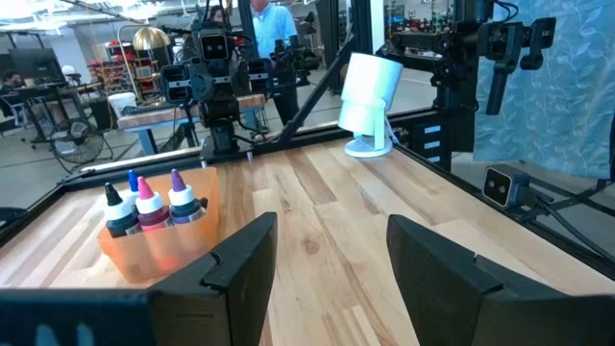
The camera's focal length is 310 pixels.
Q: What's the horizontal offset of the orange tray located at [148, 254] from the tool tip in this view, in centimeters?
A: 19.8 cm left
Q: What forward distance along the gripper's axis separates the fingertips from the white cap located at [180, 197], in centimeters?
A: ~23.4 cm
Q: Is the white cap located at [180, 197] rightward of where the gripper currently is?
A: no
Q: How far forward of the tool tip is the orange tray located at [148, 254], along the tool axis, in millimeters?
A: ~210 mm
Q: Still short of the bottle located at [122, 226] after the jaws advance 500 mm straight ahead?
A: no
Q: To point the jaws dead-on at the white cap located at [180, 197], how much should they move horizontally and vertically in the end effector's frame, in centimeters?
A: 16.1 cm left, 9.2 cm down
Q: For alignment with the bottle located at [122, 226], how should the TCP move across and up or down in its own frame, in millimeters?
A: 223 mm left, 118 mm down
